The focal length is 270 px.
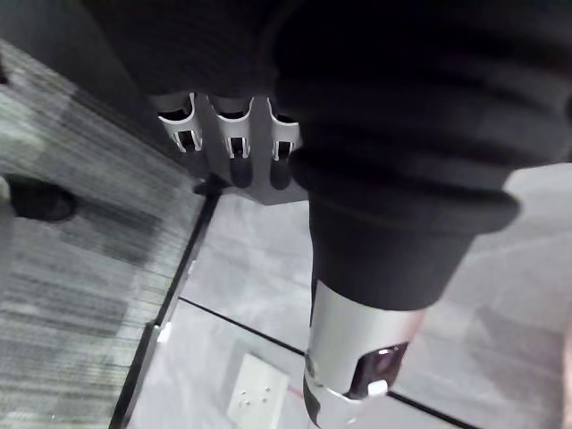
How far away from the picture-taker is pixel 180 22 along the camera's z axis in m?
0.054

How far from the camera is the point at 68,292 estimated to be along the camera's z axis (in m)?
0.496

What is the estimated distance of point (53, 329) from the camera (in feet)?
1.577

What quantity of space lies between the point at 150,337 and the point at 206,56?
0.661 m

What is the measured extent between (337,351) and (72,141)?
619 millimetres

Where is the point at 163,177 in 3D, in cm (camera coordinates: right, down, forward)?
(-29.5, -10.2, 61.6)

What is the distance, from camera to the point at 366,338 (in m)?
0.064

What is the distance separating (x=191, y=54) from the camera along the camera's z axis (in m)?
0.061

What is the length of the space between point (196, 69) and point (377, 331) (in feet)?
0.247

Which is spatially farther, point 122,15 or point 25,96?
point 25,96

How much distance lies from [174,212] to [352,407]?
63.4cm

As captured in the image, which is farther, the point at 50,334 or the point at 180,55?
the point at 50,334

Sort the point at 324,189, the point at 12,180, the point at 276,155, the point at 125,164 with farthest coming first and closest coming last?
the point at 125,164 > the point at 12,180 > the point at 276,155 > the point at 324,189

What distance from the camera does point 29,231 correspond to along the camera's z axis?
0.456 m

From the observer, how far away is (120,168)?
553 millimetres

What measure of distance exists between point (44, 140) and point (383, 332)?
2.056 ft

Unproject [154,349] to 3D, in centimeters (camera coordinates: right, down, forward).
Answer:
(-29.6, 27.2, 57.7)

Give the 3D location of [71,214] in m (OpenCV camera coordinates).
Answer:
(-0.407, -0.013, 0.498)

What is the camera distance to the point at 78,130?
498mm

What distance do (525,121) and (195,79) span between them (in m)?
0.069

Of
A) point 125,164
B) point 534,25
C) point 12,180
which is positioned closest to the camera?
point 534,25

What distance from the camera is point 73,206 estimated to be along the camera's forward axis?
19.62 inches

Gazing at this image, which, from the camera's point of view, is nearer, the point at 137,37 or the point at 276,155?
the point at 137,37
